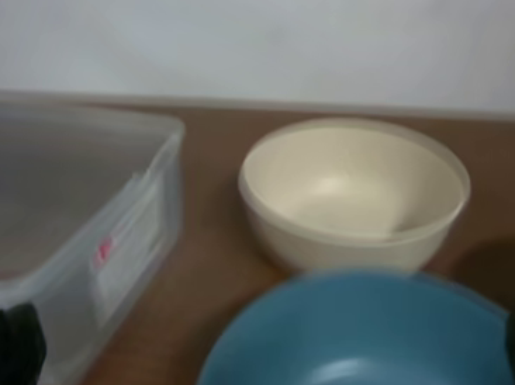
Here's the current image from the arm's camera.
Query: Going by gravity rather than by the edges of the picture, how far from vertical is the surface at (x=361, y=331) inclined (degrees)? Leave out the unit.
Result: 24
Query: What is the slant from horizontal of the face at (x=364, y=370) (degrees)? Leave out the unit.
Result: 30
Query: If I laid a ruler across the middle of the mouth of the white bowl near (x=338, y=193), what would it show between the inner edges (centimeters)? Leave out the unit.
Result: 15.9
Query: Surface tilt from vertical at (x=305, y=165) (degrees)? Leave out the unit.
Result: 13
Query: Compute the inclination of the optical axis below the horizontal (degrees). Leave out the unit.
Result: 34
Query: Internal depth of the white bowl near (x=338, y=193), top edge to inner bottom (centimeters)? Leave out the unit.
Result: 6.5
